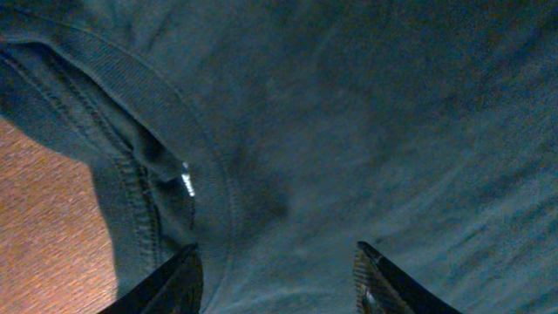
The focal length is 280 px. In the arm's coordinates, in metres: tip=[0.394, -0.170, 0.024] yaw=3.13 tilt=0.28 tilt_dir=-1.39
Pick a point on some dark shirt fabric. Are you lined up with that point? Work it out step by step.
Dark shirt fabric: pixel (355, 117)
Where the gripper would land: (281, 219)
Gap right in the image ≈ 0.030 m
Gap up in the image ≈ 0.046 m
Image right, in the arm's axes = (cos(yaw), sin(yaw)) = (cos(3.13), sin(3.13)) = (-1.000, 0.012)
Image up, in the arm's axes = (-sin(yaw), cos(yaw)) = (-0.012, -1.000)
Move = gap right × image right + gap up × image up = 0.030 × (-1.000, 0.012) + 0.046 × (-0.012, -1.000) = (-0.031, -0.046) m
New position = tip + move = (0.394, -0.170) + (-0.031, -0.046) = (0.363, -0.216) m
Length of the move = √((-0.031)² + (-0.046)²) = 0.055 m
Lined up (within 0.02 m)? 0.055 ≥ 0.02, so no
